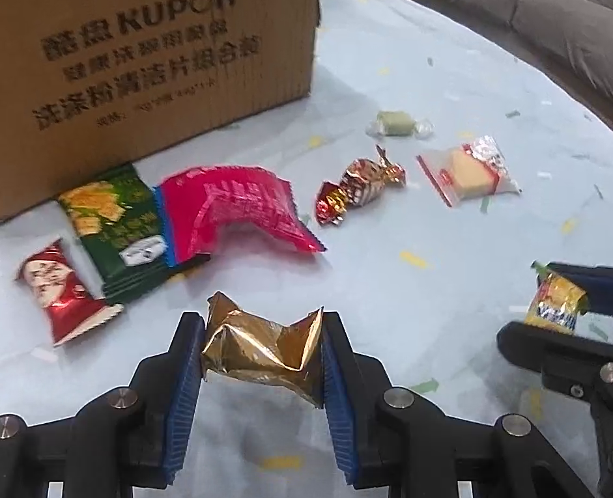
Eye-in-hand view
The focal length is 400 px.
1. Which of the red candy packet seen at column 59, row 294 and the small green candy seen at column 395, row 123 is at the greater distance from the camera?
The small green candy
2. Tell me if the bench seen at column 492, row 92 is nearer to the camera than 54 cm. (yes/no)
Yes
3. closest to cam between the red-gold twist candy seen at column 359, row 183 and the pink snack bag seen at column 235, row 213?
The pink snack bag
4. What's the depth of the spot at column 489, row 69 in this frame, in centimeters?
33 cm
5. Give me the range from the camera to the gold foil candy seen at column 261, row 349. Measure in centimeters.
11 cm
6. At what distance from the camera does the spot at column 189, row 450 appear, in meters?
0.13 m
